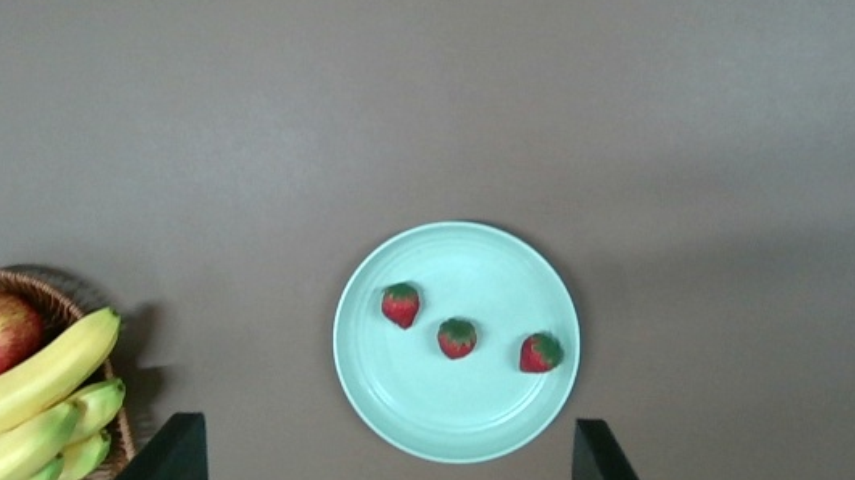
### Looking down the gripper's axis, how far ahead of the tips is the strawberry seen at (401, 300) in m? Reply in plain English.
Counting only the direction the gripper points, the strawberry seen at (401, 300) is ahead of the jaw tips by 0.334 metres.

### The pale mint-green plate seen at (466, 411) closer than 0.2 metres to the fingertips? Answer yes or no.
no

### Tell me if the tool tip is pointed at the strawberry seen at (401, 300) with no more than 0.02 metres of miss. Answer yes or no.
no

